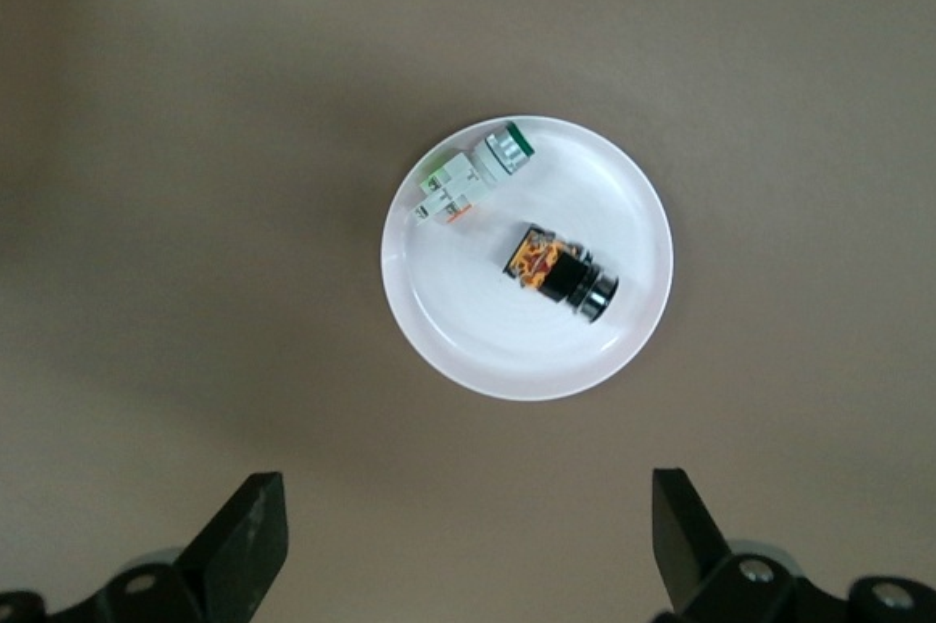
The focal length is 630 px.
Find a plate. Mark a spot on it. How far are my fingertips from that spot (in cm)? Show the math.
Where the fingertips would meet: at (468, 482), depth ≈ 16.4 cm
Plate: at (493, 334), depth ≈ 42.0 cm
Ahead = object depth − fingertip depth = 42.0 − 16.4 = 25.6 cm
Right of the fingertips ≈ 0.0 cm
Down from the fingertips ≈ -0.7 cm
Distance = √(ahead² + right² + down²) = √(25.6² + 0.0² + (-0.7)²) = 25.6 cm
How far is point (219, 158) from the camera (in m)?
0.413
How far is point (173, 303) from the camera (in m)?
0.437
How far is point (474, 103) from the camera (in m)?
0.391
